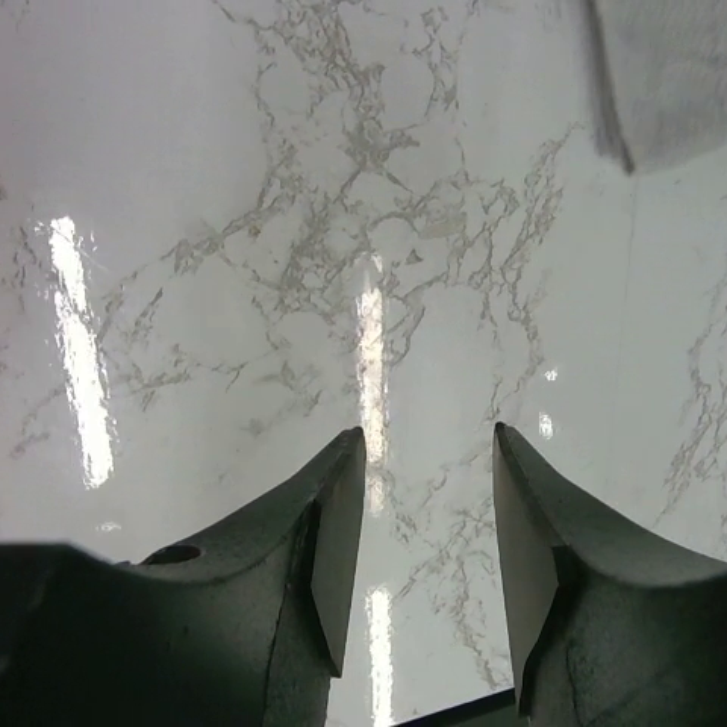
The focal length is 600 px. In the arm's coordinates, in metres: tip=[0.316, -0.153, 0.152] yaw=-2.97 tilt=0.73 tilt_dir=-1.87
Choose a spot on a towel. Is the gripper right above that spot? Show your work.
Towel: at (691, 74)
Spot straight below the gripper: (316, 338)
Error right in the picture ≈ 0.206 m
Error up in the picture ≈ 0.129 m
Picture right, in the arm's axes = (cos(yaw), sin(yaw)) = (cos(-2.97), sin(-2.97)) = (-0.985, -0.171)
Picture up, in the arm's axes = (-sin(yaw), cos(yaw)) = (0.171, -0.985)
Move = error right × picture right + error up × picture up = 0.206 × (-0.985, -0.171) + 0.129 × (0.171, -0.985) = (-0.181, -0.162) m
Goal = tip + move = (0.316, -0.153) + (-0.181, -0.162) = (0.135, -0.315) m
Distance to move = √((-0.181)² + (-0.162)²) = 0.243 m
Lined up (within 0.02 m)? 0.243 ≥ 0.02, so no
